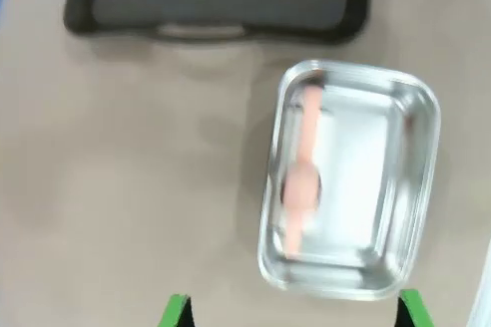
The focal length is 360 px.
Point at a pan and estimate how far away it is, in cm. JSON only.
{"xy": [370, 156], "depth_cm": 32.8}
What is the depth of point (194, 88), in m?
0.314
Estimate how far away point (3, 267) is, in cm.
34.0
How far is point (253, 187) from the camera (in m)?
0.333
